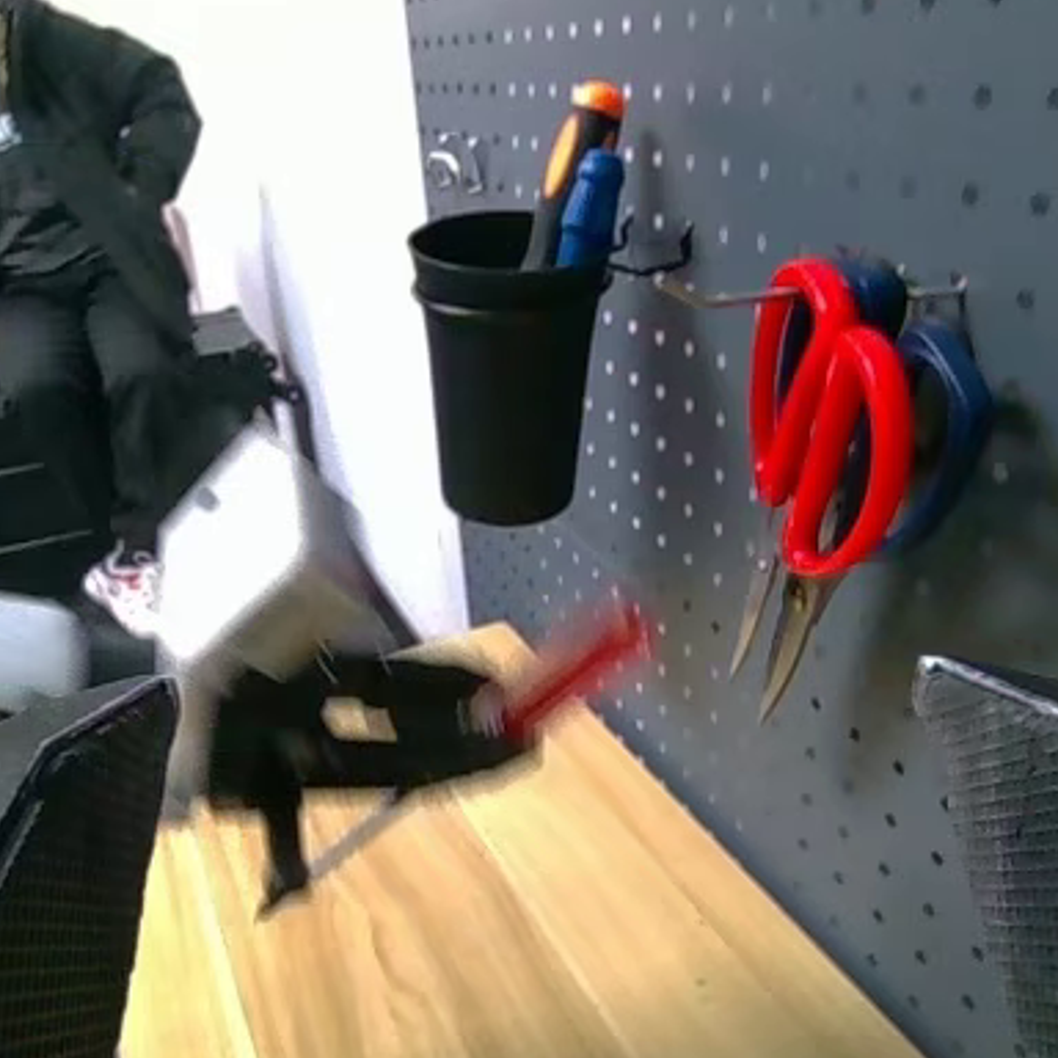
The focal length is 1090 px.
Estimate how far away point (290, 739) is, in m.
0.302
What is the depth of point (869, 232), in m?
0.339
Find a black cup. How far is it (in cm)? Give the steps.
Pixel: (508, 329)
Opposite edges: (434, 376), (588, 358)
Size in the image = sqrt((588 - 434)^2 + (376 - 358)^2) = 155 px
Physical size: about 6.6 cm
Depth = focal length * physical size / size in the image = 1090 * 6.6 / 155 = 46.4 cm
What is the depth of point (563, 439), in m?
0.470
